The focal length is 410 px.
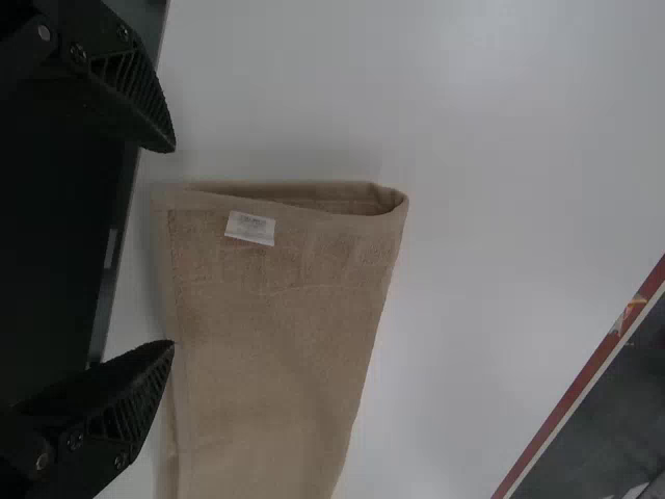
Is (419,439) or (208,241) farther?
(419,439)

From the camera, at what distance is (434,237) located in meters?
0.33

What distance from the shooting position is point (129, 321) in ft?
0.93

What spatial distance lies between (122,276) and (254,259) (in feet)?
0.29

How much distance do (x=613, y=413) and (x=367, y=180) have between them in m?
4.05

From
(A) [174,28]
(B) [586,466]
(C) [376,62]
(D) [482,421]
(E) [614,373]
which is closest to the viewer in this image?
(A) [174,28]

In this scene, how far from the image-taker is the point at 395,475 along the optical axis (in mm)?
499

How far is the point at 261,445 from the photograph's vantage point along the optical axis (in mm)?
363

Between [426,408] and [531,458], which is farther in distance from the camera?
[531,458]

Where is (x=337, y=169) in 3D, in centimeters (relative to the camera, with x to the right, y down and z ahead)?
(0.4, -4.9, 26.6)

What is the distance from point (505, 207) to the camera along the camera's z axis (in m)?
0.35

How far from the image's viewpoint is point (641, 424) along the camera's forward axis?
12.306 feet

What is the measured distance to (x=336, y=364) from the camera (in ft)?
1.10

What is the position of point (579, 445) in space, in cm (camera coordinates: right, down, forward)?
(204.5, 165.4, 333.7)

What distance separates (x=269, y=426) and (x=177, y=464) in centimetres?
7.9

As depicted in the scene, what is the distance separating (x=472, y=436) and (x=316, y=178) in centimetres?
43.9

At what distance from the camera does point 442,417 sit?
0.47 meters

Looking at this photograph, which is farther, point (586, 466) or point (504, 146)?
point (586, 466)

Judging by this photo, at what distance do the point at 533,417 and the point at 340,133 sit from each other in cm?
53.4

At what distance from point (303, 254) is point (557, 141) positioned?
0.757ft

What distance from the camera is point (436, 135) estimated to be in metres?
0.28

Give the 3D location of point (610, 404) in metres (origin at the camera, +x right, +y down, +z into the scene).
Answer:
(2.196, 1.257, 3.182)

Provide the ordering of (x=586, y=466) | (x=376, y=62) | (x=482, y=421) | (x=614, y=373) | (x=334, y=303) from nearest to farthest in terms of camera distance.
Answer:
1. (x=376, y=62)
2. (x=334, y=303)
3. (x=482, y=421)
4. (x=614, y=373)
5. (x=586, y=466)
